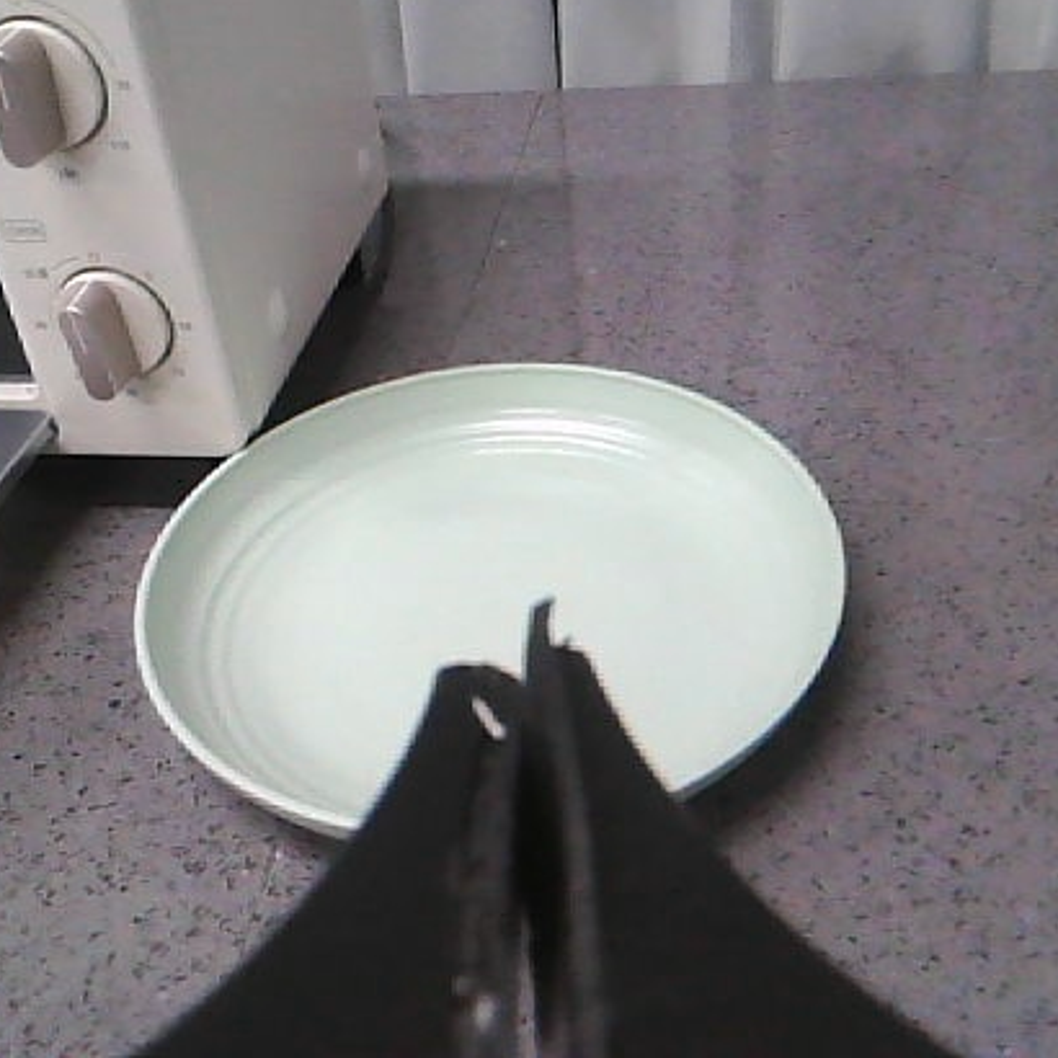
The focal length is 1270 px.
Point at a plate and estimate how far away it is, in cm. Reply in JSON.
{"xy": [378, 543], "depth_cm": 40.0}
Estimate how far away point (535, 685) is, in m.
0.107
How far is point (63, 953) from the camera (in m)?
0.295
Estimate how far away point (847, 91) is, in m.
0.694
